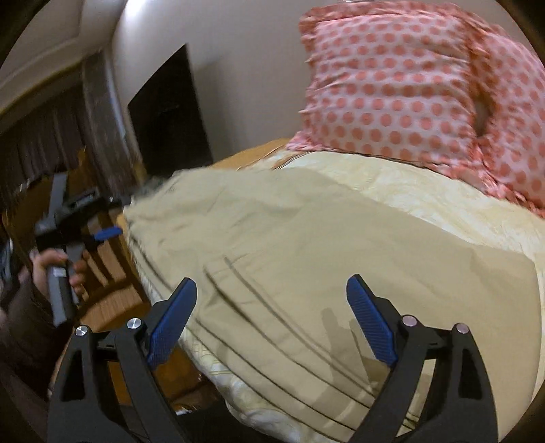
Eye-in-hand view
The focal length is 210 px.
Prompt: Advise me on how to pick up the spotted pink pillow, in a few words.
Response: Pinch a soft edge and lift.

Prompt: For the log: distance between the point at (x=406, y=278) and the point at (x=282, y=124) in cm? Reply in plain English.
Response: Close to 72.4 centimeters.

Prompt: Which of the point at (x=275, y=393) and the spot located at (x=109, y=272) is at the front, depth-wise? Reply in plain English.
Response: Pretty sure it's the point at (x=275, y=393).

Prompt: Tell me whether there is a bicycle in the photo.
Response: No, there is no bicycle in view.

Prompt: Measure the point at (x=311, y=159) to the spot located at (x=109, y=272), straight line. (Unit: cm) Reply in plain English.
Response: It's about 69.4 centimeters.

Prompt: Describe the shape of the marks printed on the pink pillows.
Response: The marks are roundish dots.

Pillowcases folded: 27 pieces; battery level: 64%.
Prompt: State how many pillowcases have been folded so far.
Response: 27 pillowcases have been folded so far.

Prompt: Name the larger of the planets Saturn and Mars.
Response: Saturn is larger than Mars.

